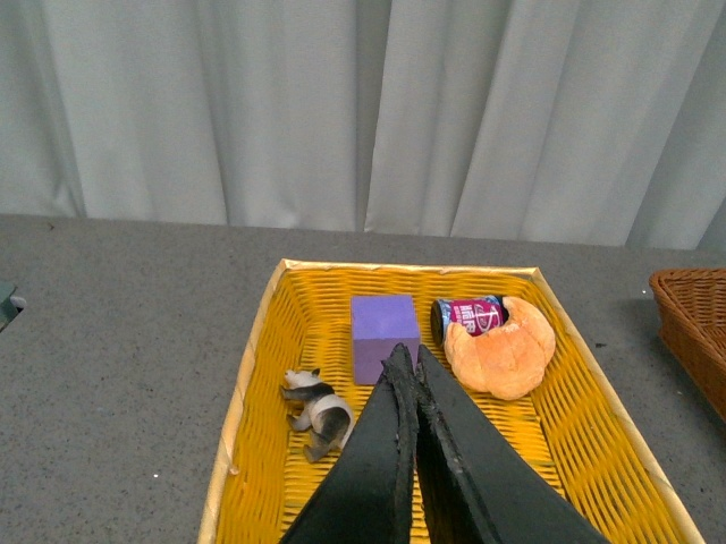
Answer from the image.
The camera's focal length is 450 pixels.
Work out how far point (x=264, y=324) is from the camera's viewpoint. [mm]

392 mm

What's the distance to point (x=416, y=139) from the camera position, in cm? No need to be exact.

55 cm

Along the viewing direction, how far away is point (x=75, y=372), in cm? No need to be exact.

42 cm

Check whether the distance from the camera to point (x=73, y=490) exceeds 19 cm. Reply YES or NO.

YES

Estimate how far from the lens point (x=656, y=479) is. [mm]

287 mm

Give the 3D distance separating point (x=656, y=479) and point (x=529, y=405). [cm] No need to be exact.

13 cm

